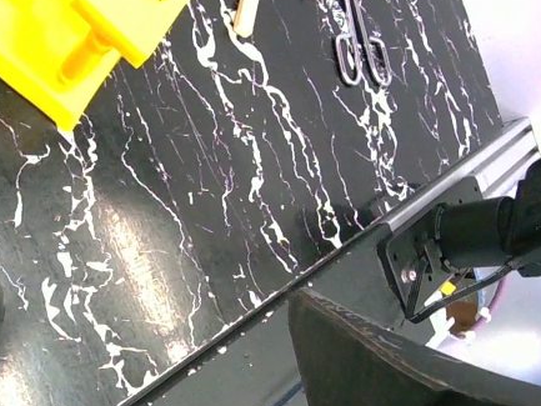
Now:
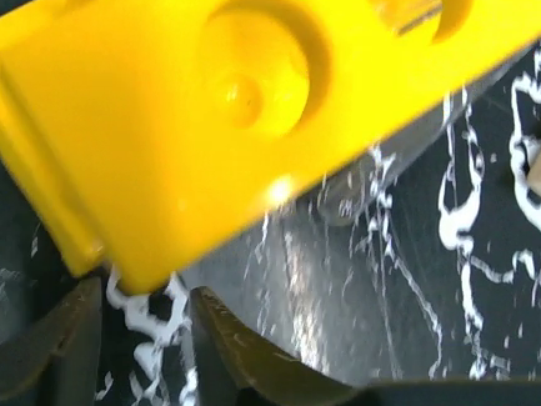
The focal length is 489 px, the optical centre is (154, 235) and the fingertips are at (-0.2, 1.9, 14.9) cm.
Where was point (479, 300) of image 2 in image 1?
[227, 93]
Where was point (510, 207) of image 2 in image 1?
[230, 45]
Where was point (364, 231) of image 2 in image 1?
[160, 59]
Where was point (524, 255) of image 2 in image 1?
[243, 70]
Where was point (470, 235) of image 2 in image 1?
[214, 60]
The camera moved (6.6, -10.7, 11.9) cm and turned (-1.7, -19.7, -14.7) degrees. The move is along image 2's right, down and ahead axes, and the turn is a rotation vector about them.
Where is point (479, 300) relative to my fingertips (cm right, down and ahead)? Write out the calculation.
Same point in image 1: (227, 93)
Lens distortion: small
With the camera's turn undone = (227, 93) rotated by (1.7, 19.7, 14.7) degrees = (459, 107)
Parallax in y = 107 - 300 = -193 px
Pixels from centre = 107 - 235 = -128 px
Depth = (focal length × move down - pixels from centre × move ahead) / parallax = (489 × (-10.7) - (-128) × 11.9) / (-193) = (-5232.3 - (-1523.2)) / (-193) = -3709.1 / (-193) = 19.2 cm
Right of the camera = (x - centre x) × depth / focal length = (479 - 154) × 19.2 / 489 = 12.8 cm
Down from the camera = (y - centre y) × depth / focal length = (300 - 235) × 19.2 / 489 = 2.6 cm
Offset = (right, down, depth) - fingertips = (12.8, 2.6, 19.2) - (-0.2, 1.9, 14.9) = (13.0, 0.7, 4.3) cm
Between the fingers? no
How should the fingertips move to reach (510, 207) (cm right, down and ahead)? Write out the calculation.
Same point in image 1: (230, 45)
Lens distortion: small
With the camera's turn undone = (230, 45) rotated by (1.7, 19.7, 14.7) degrees = (479, 53)
Parallax in y = 53 - 207 = -154 px
Pixels from centre = 53 - 235 = -182 px
Depth = (focal length × move down - pixels from centre × move ahead) / parallax = (489 × (-10.7) - (-182) × 11.9) / (-154) = (-5232.3 - (-2165.8)) / (-154) = -3066.5 / (-154) = 19.9 cm
Right of the camera ≈ 14.7 cm
Down from the camera ≈ -1.1 cm
Offset = (right, down, depth) - fingertips = (14.7, -1.1, 19.9) - (-0.2, 1.9, 14.9) = (14.9, -3.0, 5.0) cm
Between the fingers? no
